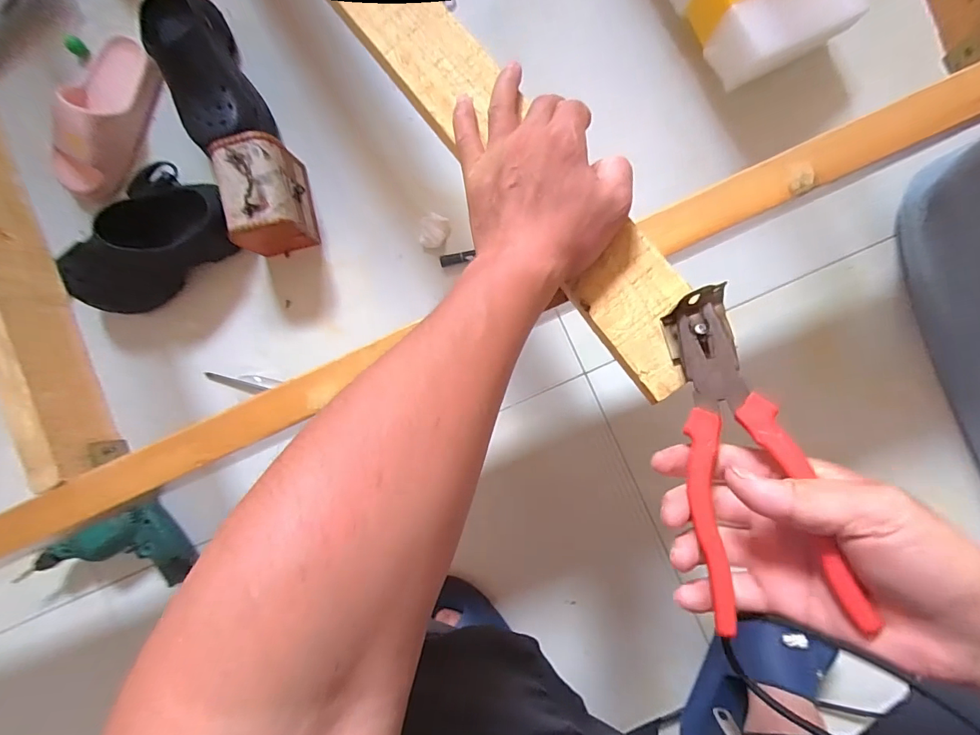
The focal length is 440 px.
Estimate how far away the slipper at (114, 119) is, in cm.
61.5
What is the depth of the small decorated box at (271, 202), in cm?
60.0
